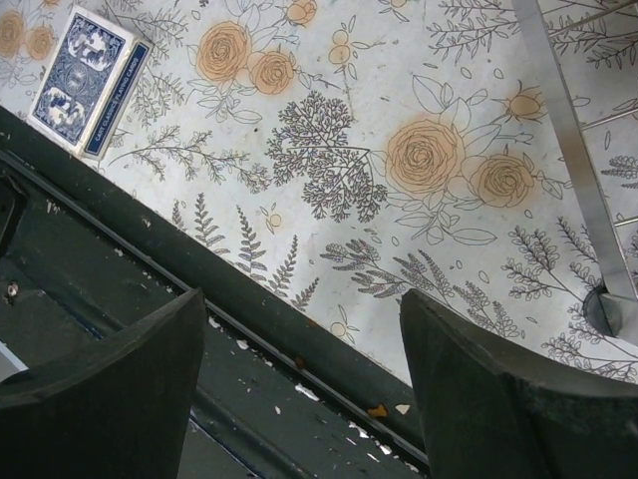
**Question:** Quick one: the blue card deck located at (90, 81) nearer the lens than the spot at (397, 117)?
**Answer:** no

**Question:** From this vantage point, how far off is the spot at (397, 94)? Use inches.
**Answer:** Estimated at 9.3 in.

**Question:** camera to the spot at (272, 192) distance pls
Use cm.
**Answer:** It's about 25.8 cm away.

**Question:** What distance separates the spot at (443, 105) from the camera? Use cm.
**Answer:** Around 22.6 cm.

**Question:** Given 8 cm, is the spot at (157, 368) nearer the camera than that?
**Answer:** no

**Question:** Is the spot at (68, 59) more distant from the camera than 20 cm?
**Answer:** yes

